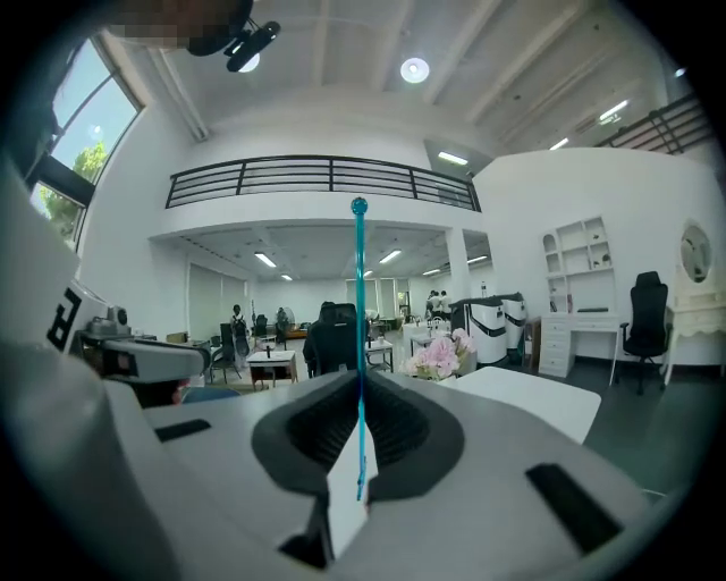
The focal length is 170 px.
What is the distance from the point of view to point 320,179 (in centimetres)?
241.5

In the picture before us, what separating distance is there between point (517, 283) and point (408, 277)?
421.2cm

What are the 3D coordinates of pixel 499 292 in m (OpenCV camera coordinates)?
(2.440, 0.074, 2.586)

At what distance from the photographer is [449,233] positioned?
2760 mm

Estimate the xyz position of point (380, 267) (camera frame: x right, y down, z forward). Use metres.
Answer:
(0.570, -0.689, 5.583)

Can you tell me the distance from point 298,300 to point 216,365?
3.667 meters

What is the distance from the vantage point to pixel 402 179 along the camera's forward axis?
9.087 ft

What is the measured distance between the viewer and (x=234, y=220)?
195.7 centimetres

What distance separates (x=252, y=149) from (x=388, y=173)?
2.547 m

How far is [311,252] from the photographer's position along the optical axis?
4099 millimetres

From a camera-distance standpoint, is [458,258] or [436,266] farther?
[436,266]

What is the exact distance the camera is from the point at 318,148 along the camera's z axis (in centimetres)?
254.2

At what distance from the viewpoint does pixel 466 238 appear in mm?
3724

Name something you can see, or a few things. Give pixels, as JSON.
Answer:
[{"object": "star stick", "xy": [360, 297]}]

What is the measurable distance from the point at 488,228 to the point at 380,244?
233.5cm

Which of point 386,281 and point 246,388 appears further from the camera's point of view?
point 386,281

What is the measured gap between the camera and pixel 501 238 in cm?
246.9

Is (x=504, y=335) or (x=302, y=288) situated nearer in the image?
(x=504, y=335)
